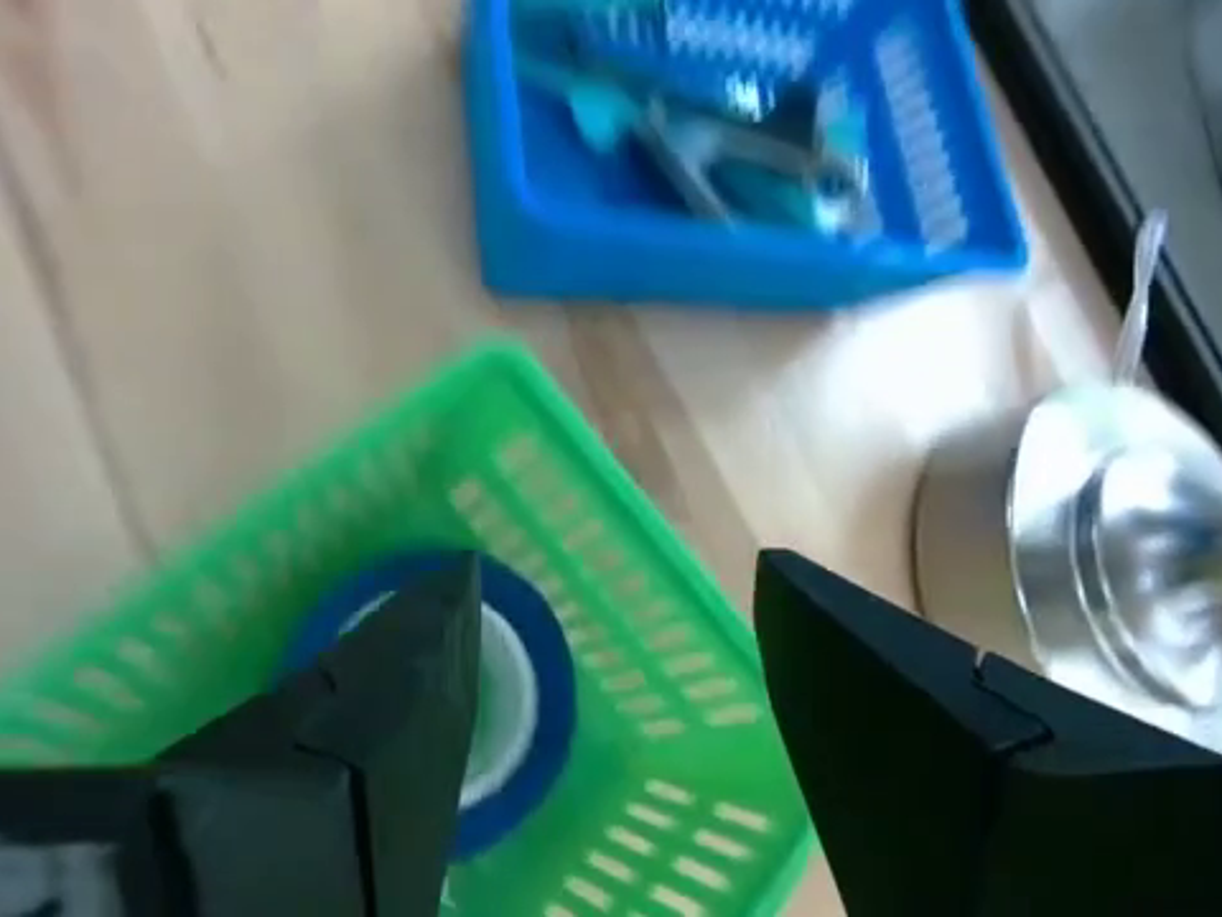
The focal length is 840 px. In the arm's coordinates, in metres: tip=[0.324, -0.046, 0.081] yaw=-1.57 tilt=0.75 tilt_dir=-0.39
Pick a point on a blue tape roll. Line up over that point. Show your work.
Blue tape roll: at (515, 689)
Going straight down, the gripper lands at: (500, 645)
Offset right in the image ≈ 0.003 m
Offset up in the image ≈ -0.009 m
Image right, in the arm's axes = (cos(yaw), sin(yaw)) = (cos(-1.57), sin(-1.57)) = (0.001, -1.000)
Image up, in the arm's axes = (-sin(yaw), cos(yaw)) = (1.000, 0.001)
Move = offset right × image right + offset up × image up = 0.003 × (0.001, -1.000) + (-0.009) × (1.000, 0.001) = (-0.009, -0.003) m
Goal = tip + move = (0.324, -0.046) + (-0.009, -0.003) = (0.315, -0.049) m
Distance to move = √((-0.009)² + (-0.003)²) = 0.009 m
Already lined up (within 0.02 m)? 0.009 < 0.02, so yes
